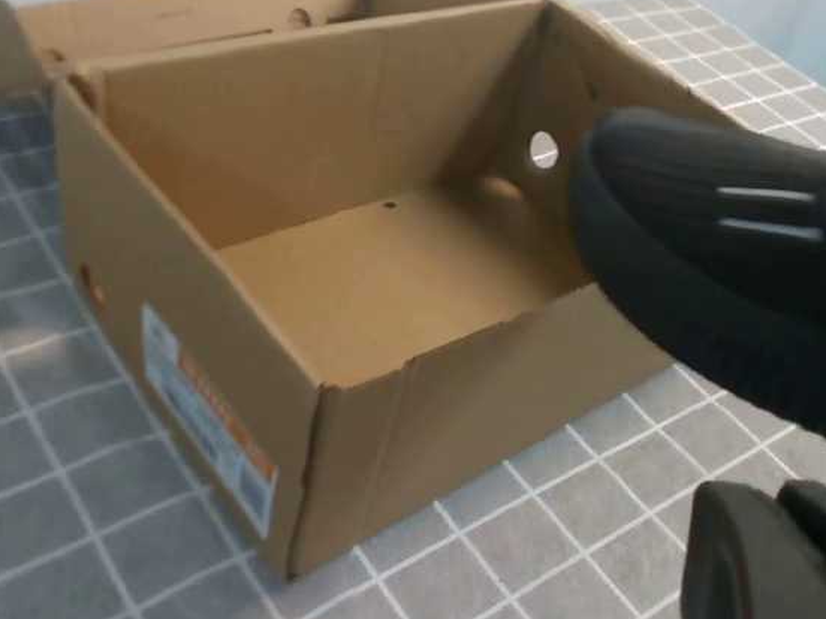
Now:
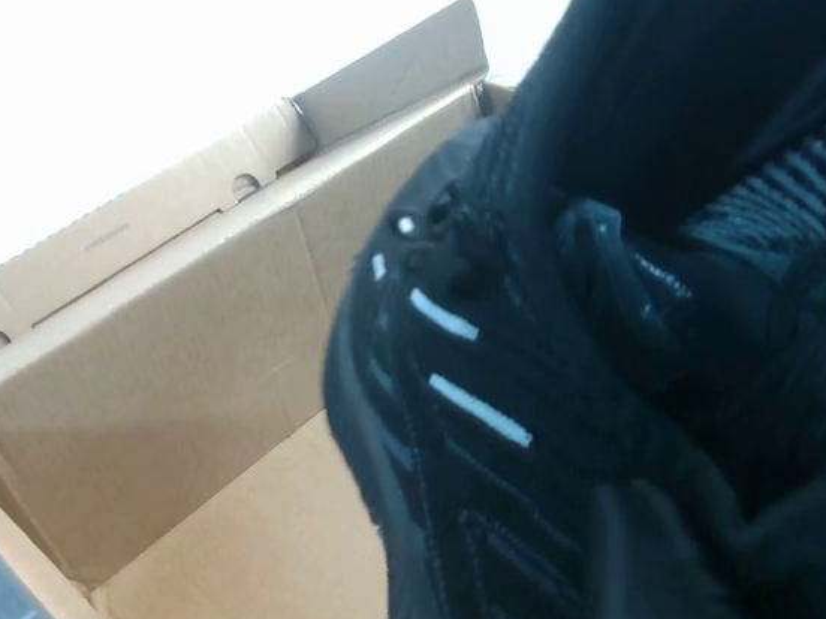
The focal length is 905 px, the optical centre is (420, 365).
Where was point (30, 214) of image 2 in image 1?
out of view
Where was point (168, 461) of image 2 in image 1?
[211, 197]
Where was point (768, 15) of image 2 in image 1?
out of view
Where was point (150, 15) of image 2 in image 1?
out of view
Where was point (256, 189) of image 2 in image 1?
[307, 26]
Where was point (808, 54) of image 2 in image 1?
out of view
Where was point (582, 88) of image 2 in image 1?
out of view
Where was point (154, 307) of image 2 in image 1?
[260, 62]
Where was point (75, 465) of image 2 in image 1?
[149, 165]
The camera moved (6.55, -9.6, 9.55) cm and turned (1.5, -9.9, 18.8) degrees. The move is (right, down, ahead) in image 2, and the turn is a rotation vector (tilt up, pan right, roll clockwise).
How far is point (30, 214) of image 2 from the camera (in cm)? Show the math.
In image 1: out of view, so can't triangulate
Depth by eye ≈ 54.3 cm
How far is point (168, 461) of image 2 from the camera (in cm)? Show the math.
In image 1: (211, 197)
Lens distortion: small
With the camera's turn undone = (211, 197) rotated by (-1.5, 9.9, -18.8) degrees = (331, 274)
Parallax in y = 274 - 461 = -187 px
Pixels from centre = 274 - 365 = -91 px
Depth = (focal length · move down - pixels from centre · move ahead) / parallax = (905 · (-9.6) - (-91) · 9.55) / (-187) = (-8688 - (-869.05)) / (-187) = -7818.95 / (-187) = 41.8 cm
